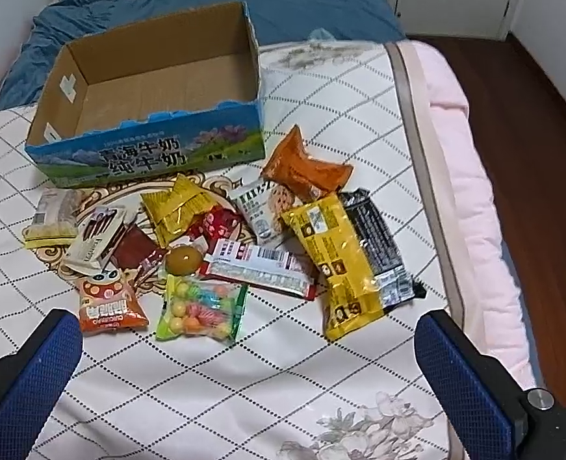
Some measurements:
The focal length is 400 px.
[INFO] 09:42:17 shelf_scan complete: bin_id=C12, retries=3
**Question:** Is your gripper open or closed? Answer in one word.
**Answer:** Open

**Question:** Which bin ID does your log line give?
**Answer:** The log line gives bin ID C12.

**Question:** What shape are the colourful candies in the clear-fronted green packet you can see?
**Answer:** Small round balls

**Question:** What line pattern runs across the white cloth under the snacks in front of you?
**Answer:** Criss-crossing dark diagonal lines

**Question:** Checking: how far is the long yellow packet at [336, 270] from the spot at pixel [432, 58]? A rough figure will do. Say it as you would aloud.
**Answer:** Sixteen inches

